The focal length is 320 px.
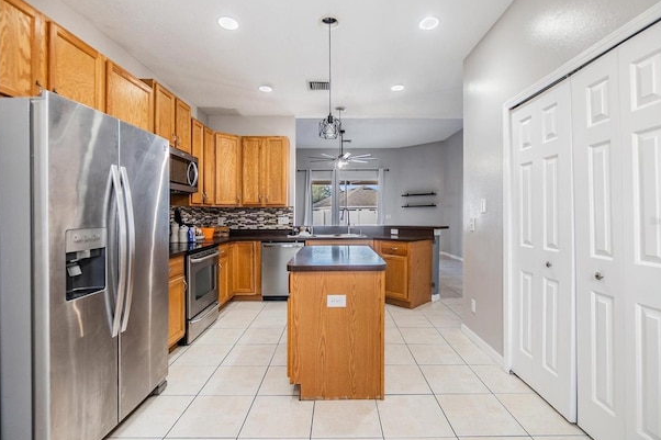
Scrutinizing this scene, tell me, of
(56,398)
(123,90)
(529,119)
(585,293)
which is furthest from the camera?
(123,90)

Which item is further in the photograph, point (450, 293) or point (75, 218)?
point (450, 293)

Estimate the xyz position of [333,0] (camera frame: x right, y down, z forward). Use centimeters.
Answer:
(2, -161, 234)

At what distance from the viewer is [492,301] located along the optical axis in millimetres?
2603

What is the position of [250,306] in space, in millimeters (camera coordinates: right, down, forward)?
(-1047, 1147, 4224)

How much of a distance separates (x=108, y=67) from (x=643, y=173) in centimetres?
336

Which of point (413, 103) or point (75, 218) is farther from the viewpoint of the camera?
point (413, 103)

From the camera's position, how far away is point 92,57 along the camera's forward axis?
7.56 ft

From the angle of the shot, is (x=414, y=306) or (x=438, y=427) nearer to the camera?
(x=438, y=427)

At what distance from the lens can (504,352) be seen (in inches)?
94.4

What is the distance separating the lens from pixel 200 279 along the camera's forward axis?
325 centimetres

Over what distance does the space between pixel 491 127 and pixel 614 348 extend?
1798 mm

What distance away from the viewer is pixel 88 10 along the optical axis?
2.49 m

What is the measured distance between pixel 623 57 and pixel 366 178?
7.70 metres

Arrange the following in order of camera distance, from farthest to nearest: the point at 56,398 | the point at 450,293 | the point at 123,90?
the point at 450,293 > the point at 123,90 > the point at 56,398

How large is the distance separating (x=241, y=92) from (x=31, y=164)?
10.1 ft

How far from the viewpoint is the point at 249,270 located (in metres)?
4.43

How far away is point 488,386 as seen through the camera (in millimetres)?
2176

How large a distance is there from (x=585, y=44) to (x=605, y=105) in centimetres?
38

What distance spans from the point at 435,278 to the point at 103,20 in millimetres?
4545

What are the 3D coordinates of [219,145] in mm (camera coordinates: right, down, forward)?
(-1576, -1056, 4555)

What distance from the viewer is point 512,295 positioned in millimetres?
2354

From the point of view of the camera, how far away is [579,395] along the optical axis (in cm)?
174
